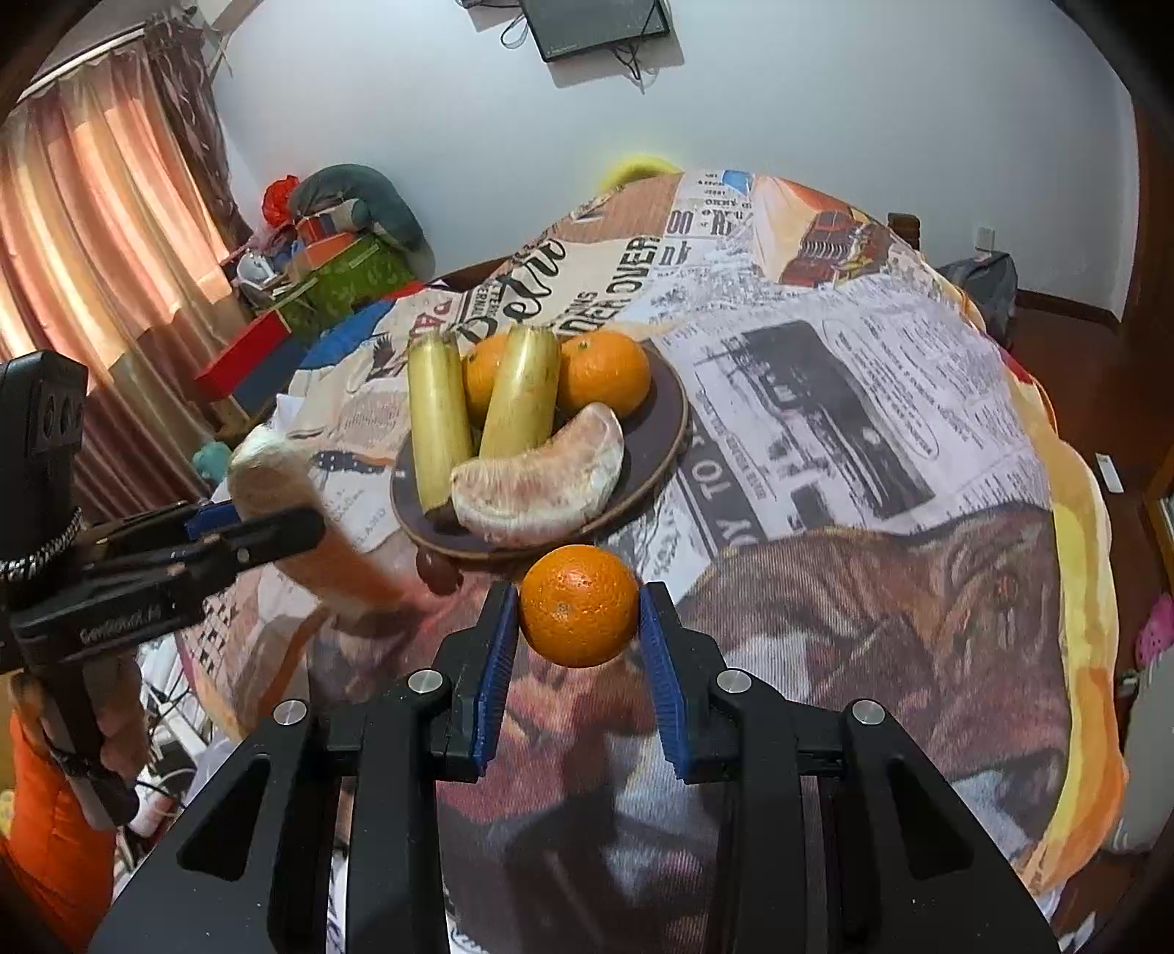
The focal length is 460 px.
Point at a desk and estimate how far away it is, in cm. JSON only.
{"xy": [844, 411], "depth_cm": 23.5}
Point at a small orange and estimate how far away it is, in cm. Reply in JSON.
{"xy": [579, 605], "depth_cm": 10.8}
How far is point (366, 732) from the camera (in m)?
0.060
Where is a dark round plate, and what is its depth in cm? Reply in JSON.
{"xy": [661, 442], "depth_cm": 24.2}
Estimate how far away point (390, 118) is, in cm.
117.3
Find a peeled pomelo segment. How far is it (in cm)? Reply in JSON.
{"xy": [543, 478], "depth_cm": 21.2}
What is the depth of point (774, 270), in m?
0.390
